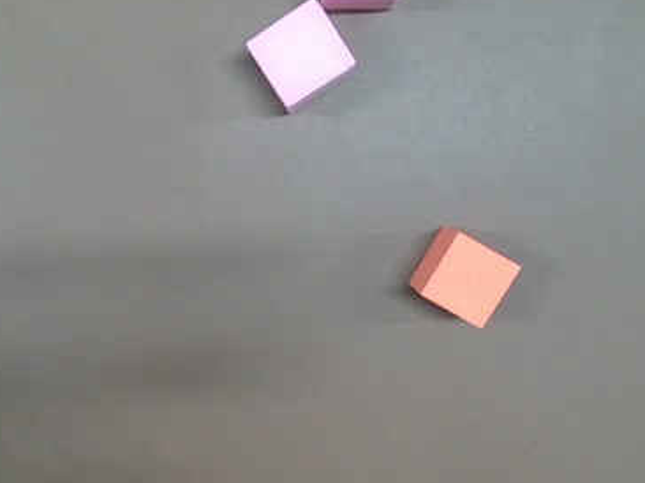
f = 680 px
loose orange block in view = Yes.
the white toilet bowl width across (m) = Not found.
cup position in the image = Not in view.
